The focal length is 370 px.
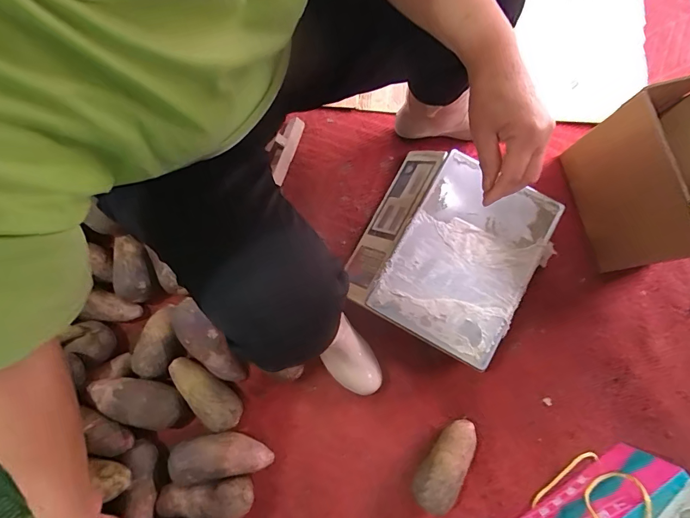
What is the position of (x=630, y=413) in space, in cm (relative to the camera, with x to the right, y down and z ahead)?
(54.8, 29.7, 71.6)

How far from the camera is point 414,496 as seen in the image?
26.56 inches

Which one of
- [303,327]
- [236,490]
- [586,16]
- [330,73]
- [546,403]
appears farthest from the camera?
[586,16]

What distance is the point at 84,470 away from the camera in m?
0.393

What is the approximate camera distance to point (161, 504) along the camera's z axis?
0.637 meters

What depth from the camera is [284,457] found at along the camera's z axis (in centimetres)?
70.1

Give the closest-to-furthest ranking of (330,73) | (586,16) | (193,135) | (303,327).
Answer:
1. (193,135)
2. (303,327)
3. (330,73)
4. (586,16)

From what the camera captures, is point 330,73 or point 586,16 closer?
point 330,73

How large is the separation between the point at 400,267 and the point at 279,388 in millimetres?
336

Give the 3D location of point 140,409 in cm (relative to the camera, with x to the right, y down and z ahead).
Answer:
(-34.7, 25.5, 63.5)

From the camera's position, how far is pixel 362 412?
72.1 cm

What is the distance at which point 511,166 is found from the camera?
13.30 inches

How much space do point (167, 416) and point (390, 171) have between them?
63.0 centimetres

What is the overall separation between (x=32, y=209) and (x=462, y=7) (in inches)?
14.27

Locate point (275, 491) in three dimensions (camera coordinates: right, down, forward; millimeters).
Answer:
(-127, 426, 686)

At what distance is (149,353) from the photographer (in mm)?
680

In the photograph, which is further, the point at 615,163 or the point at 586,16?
the point at 586,16

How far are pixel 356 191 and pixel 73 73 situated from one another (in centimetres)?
62.4

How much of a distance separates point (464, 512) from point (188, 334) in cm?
59.8

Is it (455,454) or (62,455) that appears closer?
(62,455)

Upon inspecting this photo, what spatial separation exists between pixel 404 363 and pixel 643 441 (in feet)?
1.515

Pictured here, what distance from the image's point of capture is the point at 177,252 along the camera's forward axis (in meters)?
0.367

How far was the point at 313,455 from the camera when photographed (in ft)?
2.314
